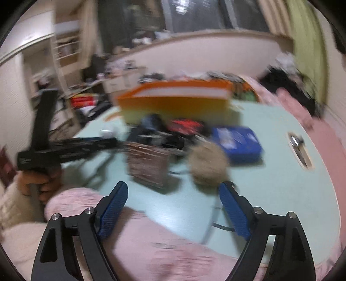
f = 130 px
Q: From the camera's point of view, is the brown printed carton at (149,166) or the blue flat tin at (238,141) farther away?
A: The blue flat tin is further.
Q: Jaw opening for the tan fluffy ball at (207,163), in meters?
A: Around 0.040 meters, I'd say.
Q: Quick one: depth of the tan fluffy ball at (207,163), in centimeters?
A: Depth: 13.0 centimeters.
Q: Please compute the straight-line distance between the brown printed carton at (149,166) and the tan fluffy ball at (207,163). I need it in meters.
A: It comes to 0.061 meters.
